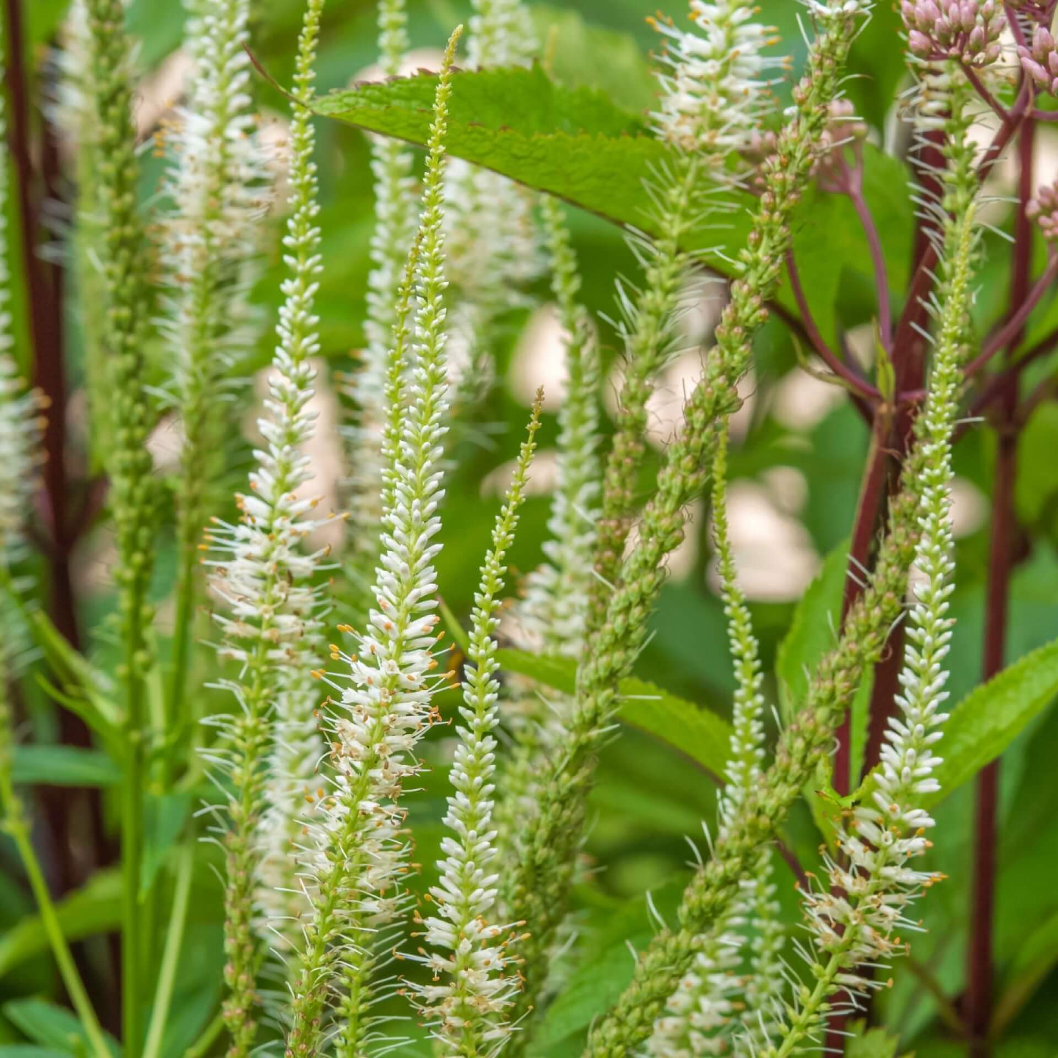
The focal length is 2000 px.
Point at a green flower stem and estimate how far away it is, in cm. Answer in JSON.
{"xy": [669, 526], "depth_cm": 33.2}
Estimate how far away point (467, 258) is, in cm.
46.4
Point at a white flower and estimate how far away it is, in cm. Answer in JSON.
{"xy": [473, 834], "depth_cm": 32.7}
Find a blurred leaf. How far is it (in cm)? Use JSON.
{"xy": [816, 646], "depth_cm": 41.9}
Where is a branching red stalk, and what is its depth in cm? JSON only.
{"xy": [874, 255], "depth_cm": 39.1}
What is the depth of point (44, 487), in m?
0.554
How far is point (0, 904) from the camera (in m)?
0.585
